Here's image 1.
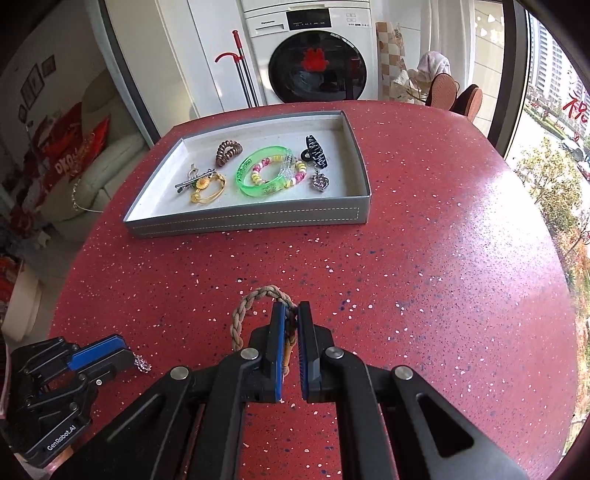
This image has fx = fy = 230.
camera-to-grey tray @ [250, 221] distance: 22.0 centimeters
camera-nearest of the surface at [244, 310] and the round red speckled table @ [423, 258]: The surface at [244, 310]
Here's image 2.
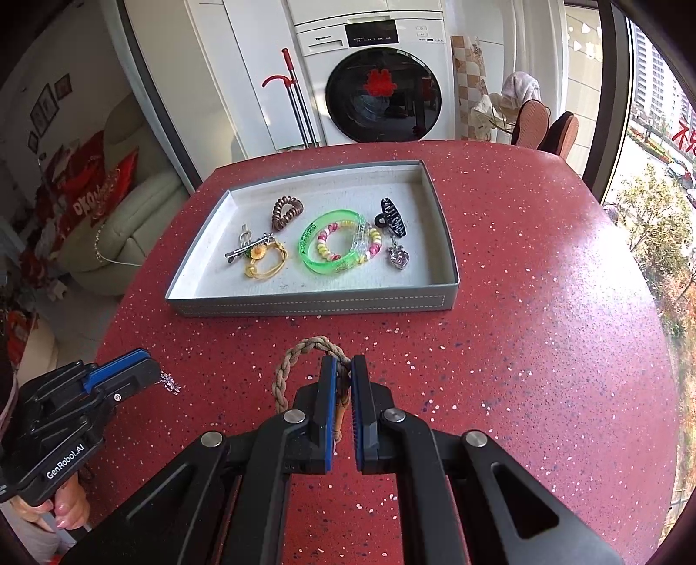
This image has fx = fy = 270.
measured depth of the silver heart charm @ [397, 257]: 25.1 centimeters
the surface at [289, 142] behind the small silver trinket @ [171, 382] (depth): 91.0 centimeters
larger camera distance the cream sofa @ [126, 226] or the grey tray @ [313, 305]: The cream sofa
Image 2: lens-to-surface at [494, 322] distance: 20.2 centimeters
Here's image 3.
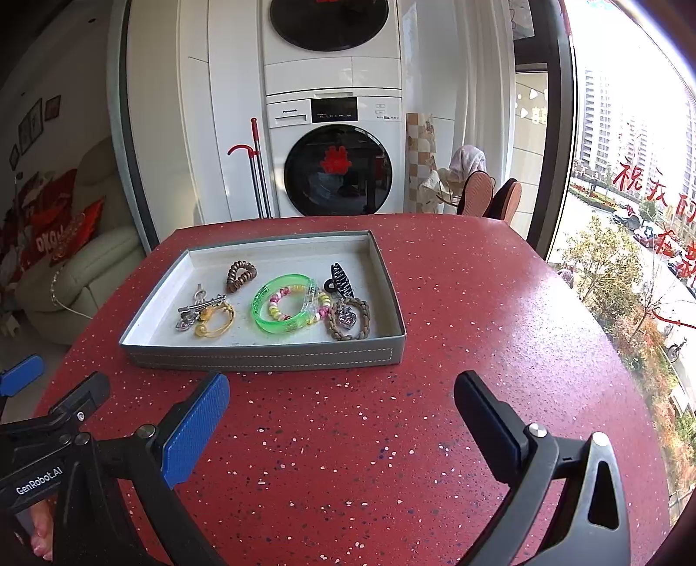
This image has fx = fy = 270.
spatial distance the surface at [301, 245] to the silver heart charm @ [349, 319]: 16.3 centimeters
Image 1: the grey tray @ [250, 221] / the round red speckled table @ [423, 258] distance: 16.9 centimeters
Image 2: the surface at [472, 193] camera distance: 30.5 centimeters
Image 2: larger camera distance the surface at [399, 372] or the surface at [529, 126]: The surface at [529, 126]
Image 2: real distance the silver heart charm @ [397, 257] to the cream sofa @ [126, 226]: 102.6 centimeters
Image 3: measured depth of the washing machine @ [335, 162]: 107.3 centimeters
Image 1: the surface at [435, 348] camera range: 13.8 centimeters
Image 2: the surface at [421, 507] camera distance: 4.4 centimeters
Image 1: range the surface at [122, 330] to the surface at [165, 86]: 104.2 centimeters
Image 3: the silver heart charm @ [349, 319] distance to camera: 26.8 centimeters
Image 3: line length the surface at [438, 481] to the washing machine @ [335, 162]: 118.1 centimeters
